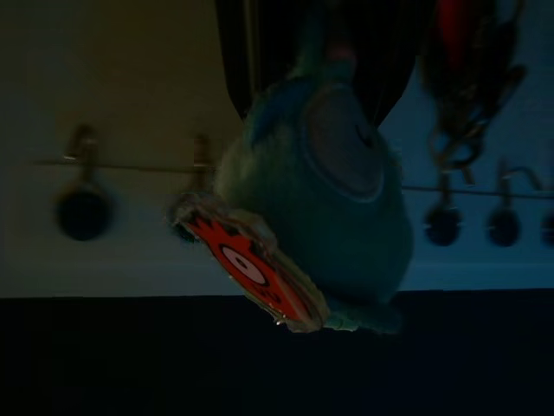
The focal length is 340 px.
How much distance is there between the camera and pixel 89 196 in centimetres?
14.4

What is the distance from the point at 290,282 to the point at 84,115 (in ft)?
0.399

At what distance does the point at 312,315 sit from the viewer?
68 mm

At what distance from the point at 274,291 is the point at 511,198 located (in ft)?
0.633

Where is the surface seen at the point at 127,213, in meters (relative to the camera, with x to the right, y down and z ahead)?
(-0.065, 0.000, 0.149)

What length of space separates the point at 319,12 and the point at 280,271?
0.049m

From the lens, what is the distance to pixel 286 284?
0.211 ft

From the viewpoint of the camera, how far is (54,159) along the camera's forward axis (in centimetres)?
13.8

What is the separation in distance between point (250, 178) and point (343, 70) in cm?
2.7

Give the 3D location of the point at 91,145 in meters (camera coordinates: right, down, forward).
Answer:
(-0.077, -0.028, 0.141)

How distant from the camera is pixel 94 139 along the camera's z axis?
0.141 metres

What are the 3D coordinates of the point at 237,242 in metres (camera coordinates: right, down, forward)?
(-0.007, 0.005, 0.062)

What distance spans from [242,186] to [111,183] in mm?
100

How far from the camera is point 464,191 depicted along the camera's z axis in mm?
189

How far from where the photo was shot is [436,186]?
0.183 metres

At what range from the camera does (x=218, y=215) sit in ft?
0.198

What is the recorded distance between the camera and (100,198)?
145mm
